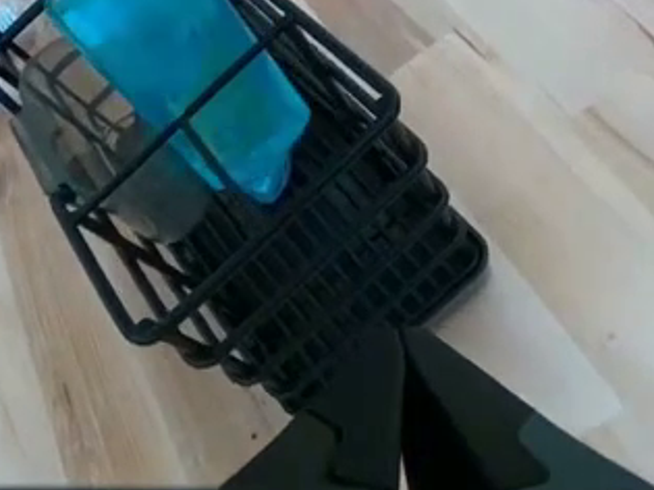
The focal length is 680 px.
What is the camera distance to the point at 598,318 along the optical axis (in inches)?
7.96

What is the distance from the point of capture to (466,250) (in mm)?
212

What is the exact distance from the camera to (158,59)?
15.4 centimetres

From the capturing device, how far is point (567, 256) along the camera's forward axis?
0.698 feet

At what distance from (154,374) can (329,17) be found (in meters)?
0.163

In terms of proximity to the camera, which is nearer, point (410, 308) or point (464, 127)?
point (410, 308)

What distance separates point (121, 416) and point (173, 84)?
0.141 metres

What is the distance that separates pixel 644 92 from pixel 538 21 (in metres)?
0.049

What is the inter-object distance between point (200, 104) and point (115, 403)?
0.456 ft

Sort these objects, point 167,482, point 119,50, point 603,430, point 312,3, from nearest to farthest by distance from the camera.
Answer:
point 119,50, point 603,430, point 167,482, point 312,3

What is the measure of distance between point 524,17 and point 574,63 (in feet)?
0.095

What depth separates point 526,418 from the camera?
7.2 cm

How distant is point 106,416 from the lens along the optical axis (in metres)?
0.251

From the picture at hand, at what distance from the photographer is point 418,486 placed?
8.8cm

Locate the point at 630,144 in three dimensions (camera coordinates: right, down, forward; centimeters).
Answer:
(9.9, -3.3, 21.9)

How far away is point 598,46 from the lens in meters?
0.236

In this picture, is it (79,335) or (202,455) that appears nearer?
(202,455)

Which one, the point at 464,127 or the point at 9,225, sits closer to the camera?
the point at 464,127

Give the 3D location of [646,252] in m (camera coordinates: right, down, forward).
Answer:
(0.098, 0.002, 0.204)

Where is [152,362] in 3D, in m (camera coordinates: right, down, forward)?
(-0.065, 0.044, 0.253)

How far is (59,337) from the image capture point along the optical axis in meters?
0.273

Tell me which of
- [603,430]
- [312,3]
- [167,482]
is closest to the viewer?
[603,430]

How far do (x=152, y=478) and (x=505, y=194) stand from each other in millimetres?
156
